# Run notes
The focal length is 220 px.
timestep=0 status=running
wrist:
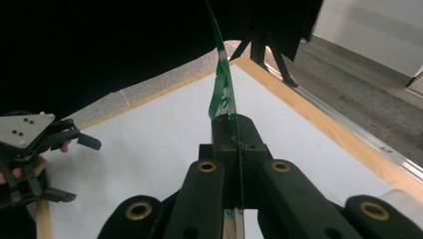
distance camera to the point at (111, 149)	447 millimetres
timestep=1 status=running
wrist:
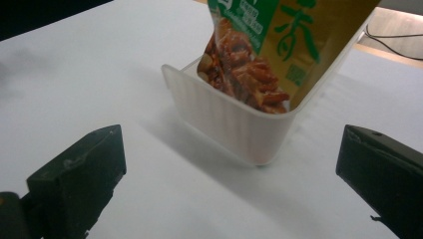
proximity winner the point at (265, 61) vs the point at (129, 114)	The point at (265, 61)
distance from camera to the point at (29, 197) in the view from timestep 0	295 millimetres
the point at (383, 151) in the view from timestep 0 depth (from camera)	1078 millimetres
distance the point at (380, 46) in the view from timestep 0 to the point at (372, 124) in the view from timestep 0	565 millimetres
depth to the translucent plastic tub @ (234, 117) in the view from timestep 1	176 millimetres
